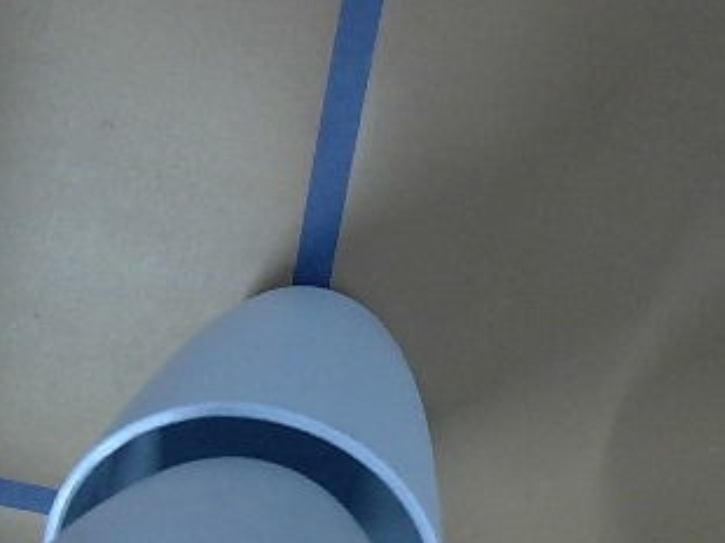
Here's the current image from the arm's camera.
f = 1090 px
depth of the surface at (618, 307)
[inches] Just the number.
11.2
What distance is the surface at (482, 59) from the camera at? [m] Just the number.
0.269
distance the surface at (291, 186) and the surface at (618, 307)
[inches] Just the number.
3.6
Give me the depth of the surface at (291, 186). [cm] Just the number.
28.2
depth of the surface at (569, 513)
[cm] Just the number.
30.4
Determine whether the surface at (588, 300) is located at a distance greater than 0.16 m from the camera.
Yes.
